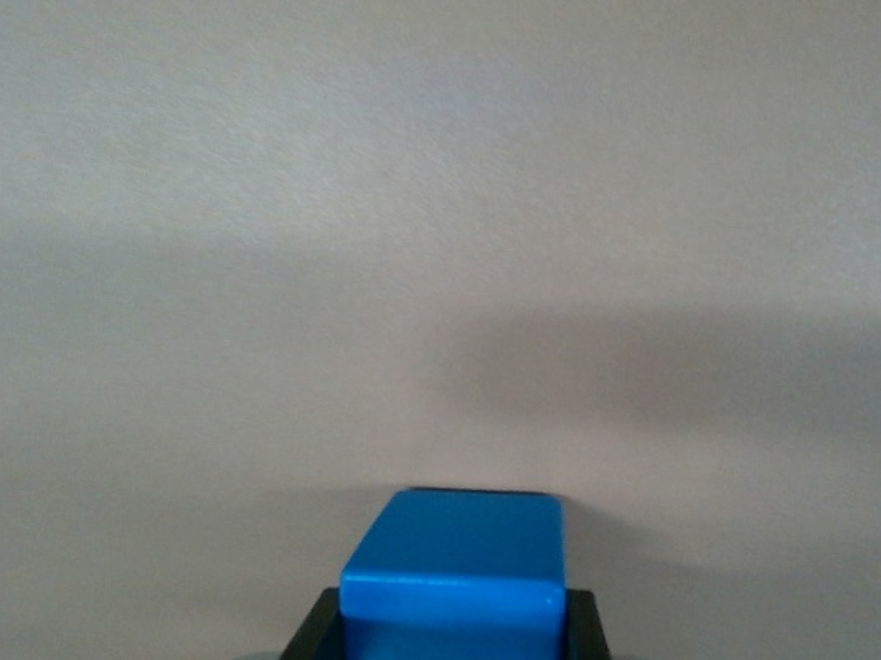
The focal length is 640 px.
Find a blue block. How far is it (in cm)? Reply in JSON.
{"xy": [454, 581], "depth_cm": 13.7}
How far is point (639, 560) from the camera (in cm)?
18.4
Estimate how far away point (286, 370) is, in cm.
18.1
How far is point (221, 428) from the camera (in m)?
0.186
